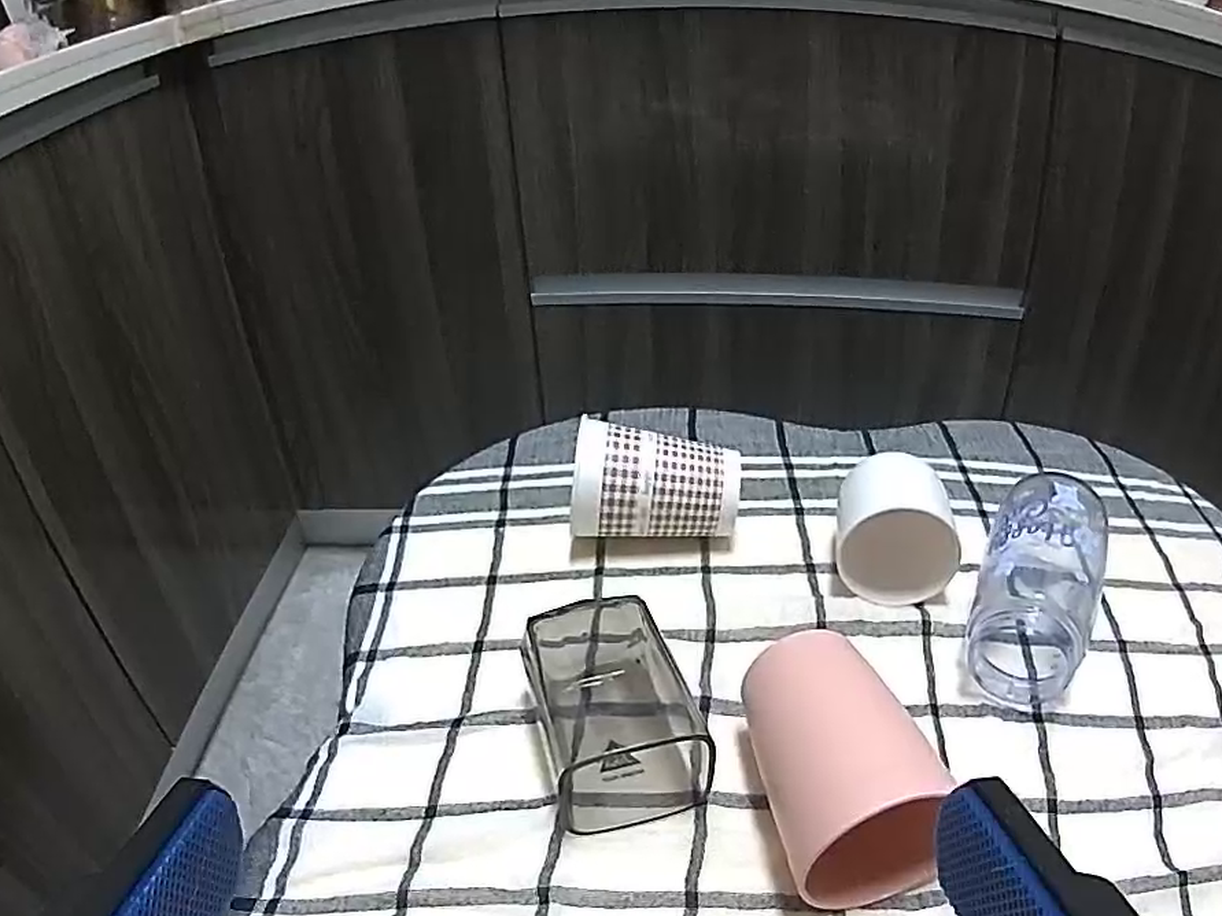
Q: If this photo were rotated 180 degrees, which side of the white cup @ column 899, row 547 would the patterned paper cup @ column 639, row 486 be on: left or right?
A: right
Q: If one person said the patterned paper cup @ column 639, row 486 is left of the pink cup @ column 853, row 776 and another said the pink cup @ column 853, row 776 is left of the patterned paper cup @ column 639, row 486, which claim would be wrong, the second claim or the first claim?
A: the second claim
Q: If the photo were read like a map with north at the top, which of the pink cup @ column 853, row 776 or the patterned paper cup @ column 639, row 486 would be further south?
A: the pink cup
